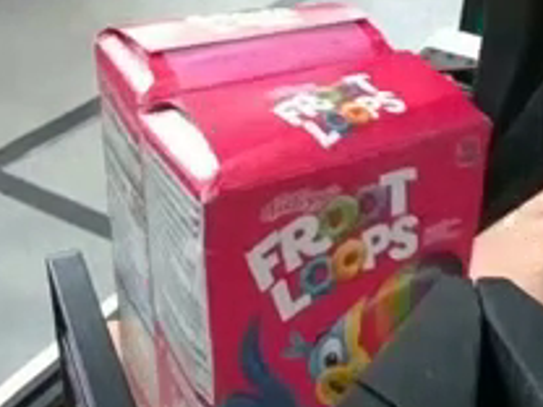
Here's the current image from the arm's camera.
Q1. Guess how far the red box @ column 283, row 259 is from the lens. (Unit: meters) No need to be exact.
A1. 0.19 m

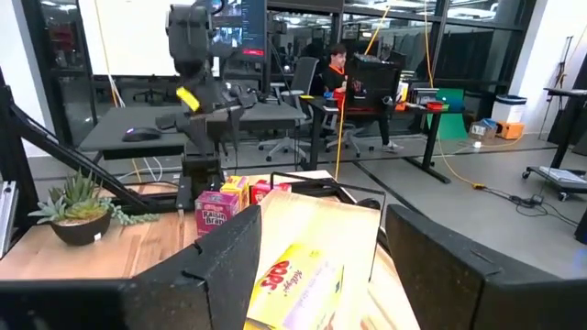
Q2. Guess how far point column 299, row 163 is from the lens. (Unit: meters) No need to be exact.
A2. 3.38 m

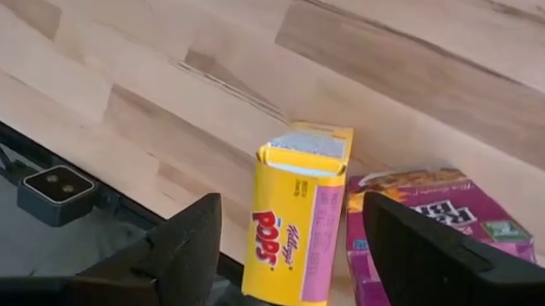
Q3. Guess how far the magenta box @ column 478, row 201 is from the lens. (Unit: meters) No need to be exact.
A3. 0.17 m

